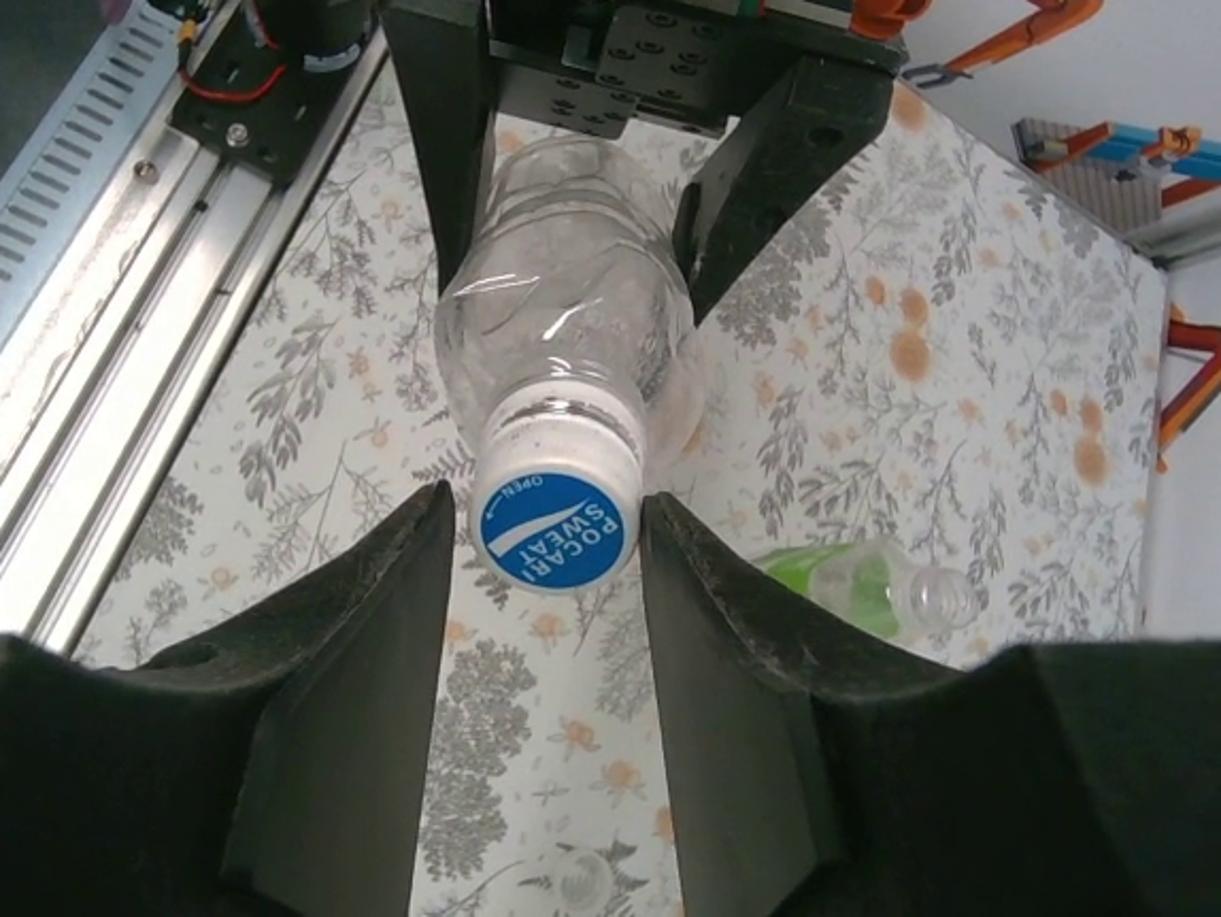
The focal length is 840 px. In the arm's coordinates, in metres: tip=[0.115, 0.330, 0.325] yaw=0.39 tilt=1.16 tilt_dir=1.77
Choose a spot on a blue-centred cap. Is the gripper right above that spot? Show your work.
Blue-centred cap: at (558, 513)
Going straight down, the gripper lands at: (543, 510)
Error right in the image ≈ -0.002 m
Error up in the image ≈ -0.001 m
Image right, in the arm's axes = (cos(yaw), sin(yaw)) = (cos(0.39), sin(0.39)) = (0.925, 0.380)
Image up, in the arm's axes = (-sin(yaw), cos(yaw)) = (-0.380, 0.925)
Move = error right · image right + error up · image up = -0.002 · (0.925, 0.380) + (-0.001) · (-0.380, 0.925) = (-0.001, -0.002) m
New position = tip + move = (0.115, 0.330) + (-0.001, -0.002) = (0.114, 0.328) m
Distance to move = √((-0.001)² + (-0.002)²) = 0.002 m
Lined up (within 0.02 m)? 0.002 < 0.02, so yes
